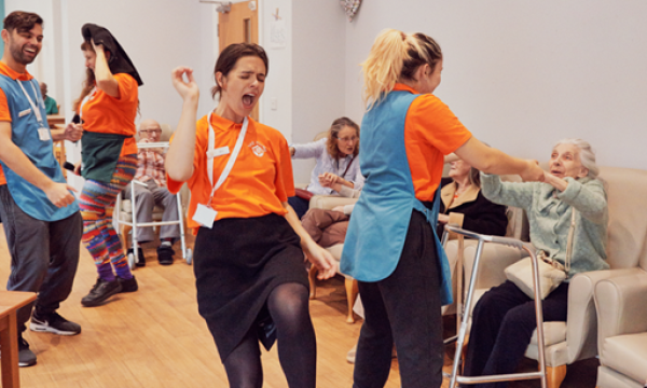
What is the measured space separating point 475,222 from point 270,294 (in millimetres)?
1636

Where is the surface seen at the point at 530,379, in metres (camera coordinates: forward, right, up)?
(2.83, 0.95, -0.86)

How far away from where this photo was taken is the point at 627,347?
7.32ft

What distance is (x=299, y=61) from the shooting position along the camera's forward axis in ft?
16.5

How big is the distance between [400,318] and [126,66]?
8.31ft

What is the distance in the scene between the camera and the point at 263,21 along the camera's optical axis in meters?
5.36

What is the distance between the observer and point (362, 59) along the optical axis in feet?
16.2

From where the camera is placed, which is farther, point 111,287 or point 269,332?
point 111,287

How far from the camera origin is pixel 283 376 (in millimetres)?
2889

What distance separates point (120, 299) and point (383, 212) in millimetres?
2719

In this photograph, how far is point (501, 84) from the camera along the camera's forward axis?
12.1 feet

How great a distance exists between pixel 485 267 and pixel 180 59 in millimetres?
4666

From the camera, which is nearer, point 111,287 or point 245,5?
point 111,287

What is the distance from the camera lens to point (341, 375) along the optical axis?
2875mm

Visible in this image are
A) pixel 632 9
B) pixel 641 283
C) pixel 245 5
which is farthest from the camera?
pixel 245 5

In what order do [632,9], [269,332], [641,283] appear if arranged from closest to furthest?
1. [269,332]
2. [641,283]
3. [632,9]

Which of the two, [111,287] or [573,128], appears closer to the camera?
[573,128]

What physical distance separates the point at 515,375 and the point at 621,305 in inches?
19.9

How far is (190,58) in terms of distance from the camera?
659cm

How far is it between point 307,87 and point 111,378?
2.97 m

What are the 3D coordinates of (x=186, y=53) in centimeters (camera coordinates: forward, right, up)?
(657, -147, 151)

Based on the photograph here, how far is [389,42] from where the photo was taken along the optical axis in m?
1.83

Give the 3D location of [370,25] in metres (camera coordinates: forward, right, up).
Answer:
(4.79, 0.37, 1.32)
